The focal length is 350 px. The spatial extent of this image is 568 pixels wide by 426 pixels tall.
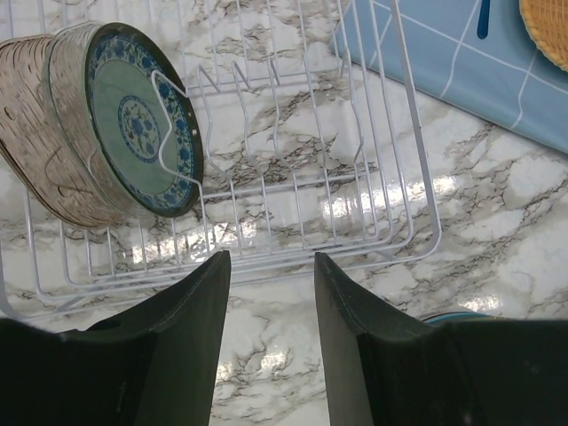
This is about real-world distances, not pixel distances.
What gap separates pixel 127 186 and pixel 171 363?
0.620 ft

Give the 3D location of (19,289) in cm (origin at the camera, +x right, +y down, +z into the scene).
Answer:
(-26.0, 7.1, 33.5)

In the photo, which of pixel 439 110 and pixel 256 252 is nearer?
pixel 256 252

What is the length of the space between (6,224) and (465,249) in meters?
0.47

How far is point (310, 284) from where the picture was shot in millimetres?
352

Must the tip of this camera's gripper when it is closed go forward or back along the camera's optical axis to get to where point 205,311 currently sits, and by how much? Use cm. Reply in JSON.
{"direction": "back", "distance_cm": 5.1}

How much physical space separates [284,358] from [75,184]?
243mm

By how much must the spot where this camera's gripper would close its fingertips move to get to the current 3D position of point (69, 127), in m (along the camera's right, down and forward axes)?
(-0.126, -0.074, 0.061)

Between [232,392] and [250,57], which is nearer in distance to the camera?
[232,392]

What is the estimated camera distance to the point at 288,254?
353 millimetres

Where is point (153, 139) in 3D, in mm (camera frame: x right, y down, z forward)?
(-112, -66, 293)

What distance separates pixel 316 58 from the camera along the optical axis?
371 millimetres

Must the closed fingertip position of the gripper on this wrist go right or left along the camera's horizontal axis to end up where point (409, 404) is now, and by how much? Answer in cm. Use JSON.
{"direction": "right", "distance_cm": 2.1}

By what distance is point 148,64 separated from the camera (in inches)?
11.51

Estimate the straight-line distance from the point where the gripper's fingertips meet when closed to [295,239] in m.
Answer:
0.21

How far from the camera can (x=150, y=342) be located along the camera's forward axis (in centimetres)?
6.0

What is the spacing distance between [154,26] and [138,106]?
14.0cm

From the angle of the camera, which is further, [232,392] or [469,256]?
[469,256]

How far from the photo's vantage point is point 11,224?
33.9 cm

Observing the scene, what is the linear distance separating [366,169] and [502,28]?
226 millimetres

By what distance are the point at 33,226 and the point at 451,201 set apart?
1.402 ft

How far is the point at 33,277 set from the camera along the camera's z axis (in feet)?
1.10

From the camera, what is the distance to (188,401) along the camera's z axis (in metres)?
0.08

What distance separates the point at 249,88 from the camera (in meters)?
0.36

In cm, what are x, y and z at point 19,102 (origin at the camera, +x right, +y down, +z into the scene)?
(-16.0, -6.9, 20.6)
